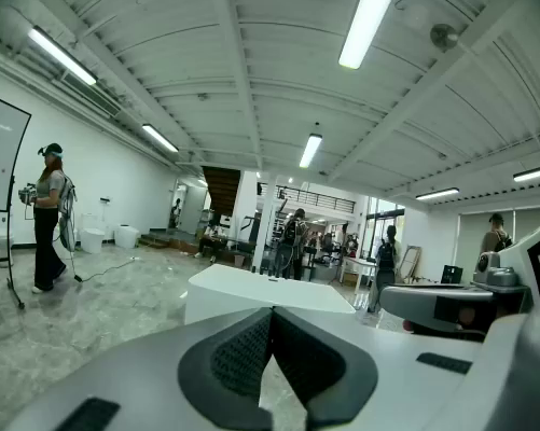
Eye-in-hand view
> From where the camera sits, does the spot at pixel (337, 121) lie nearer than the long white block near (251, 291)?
No
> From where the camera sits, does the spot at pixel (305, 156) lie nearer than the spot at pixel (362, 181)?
Yes
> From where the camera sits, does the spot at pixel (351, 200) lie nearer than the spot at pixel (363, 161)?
No
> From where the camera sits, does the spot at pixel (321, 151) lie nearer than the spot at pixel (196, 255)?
Yes
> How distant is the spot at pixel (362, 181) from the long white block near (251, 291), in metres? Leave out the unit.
4.45
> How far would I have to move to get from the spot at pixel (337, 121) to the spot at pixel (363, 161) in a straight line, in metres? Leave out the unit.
1.41
